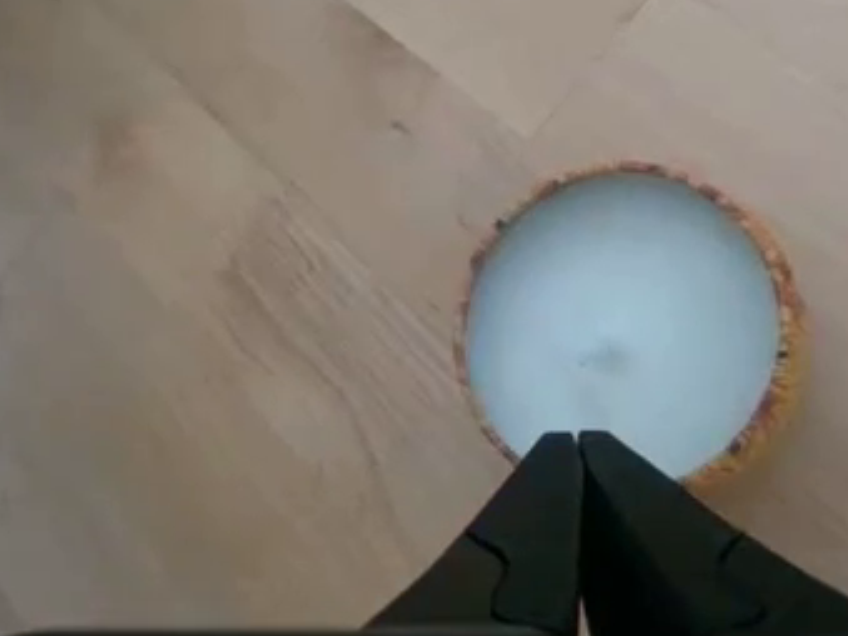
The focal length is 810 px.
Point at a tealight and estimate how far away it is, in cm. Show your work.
Pixel: (629, 354)
Edges: (462, 295), (802, 342)
Span in the image = sqrt((802 - 462)^2 + (342 - 295)^2) = 343 px
Real span: about 5.9 cm
Distance = focal length * real span / span in the image = 810 * 5.9 / 343 = 13.9 cm
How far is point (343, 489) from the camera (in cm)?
19.2
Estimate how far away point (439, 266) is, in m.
0.191
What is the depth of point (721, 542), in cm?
7.2
